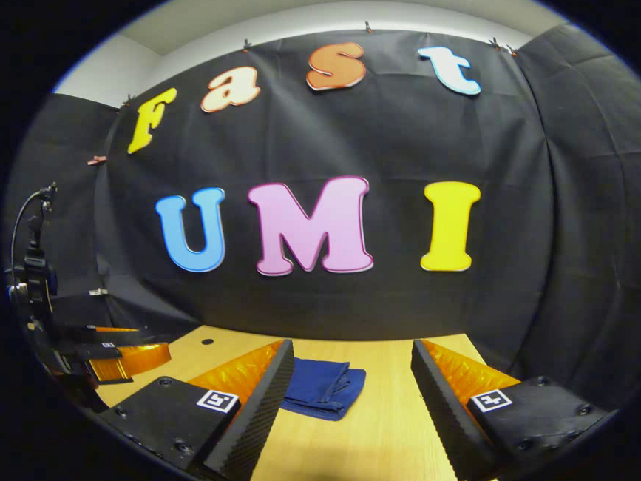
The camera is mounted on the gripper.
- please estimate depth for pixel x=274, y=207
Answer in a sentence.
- Pixel x=274, y=207 appears at a camera distance of 28.4 inches.
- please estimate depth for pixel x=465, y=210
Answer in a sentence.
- Pixel x=465, y=210 appears at a camera distance of 24.1 inches.
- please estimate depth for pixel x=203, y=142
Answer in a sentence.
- Pixel x=203, y=142 appears at a camera distance of 29.0 inches.
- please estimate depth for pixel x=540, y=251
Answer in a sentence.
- Pixel x=540, y=251 appears at a camera distance of 21.1 inches.
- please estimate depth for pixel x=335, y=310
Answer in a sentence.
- Pixel x=335, y=310 appears at a camera distance of 29.8 inches.
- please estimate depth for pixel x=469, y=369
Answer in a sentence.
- Pixel x=469, y=369 appears at a camera distance of 3.3 inches.
